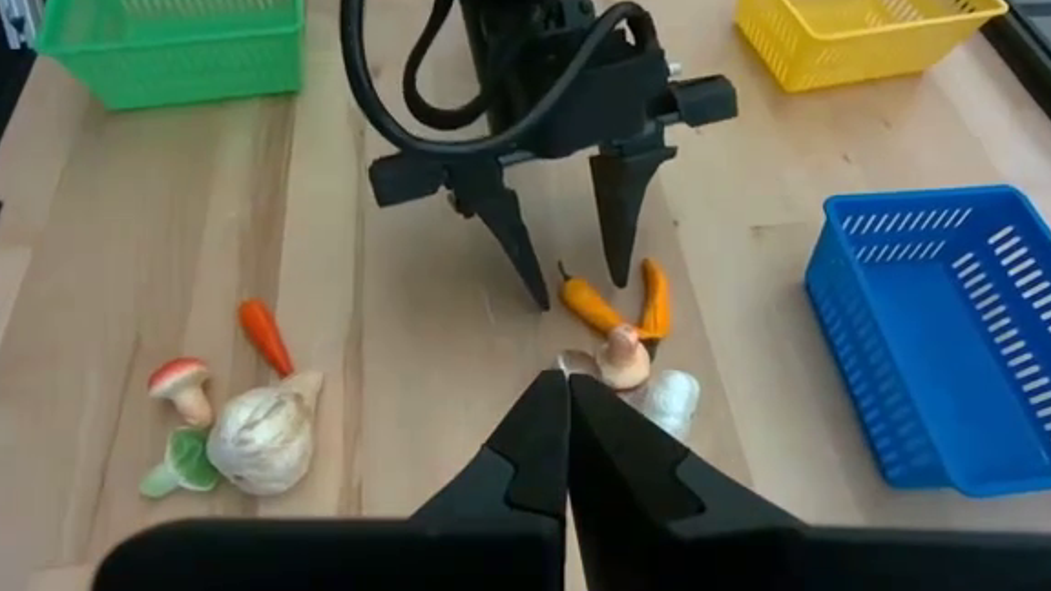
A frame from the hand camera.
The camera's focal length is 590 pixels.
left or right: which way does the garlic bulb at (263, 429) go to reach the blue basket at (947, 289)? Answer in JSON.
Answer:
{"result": "right"}
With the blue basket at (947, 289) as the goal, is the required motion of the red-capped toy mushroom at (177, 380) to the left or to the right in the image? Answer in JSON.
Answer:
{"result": "right"}
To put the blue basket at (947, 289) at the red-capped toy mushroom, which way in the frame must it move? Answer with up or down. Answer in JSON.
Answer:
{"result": "down"}
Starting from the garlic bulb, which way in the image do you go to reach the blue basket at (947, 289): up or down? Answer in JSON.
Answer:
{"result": "up"}
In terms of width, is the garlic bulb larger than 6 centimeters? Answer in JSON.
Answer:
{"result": false}
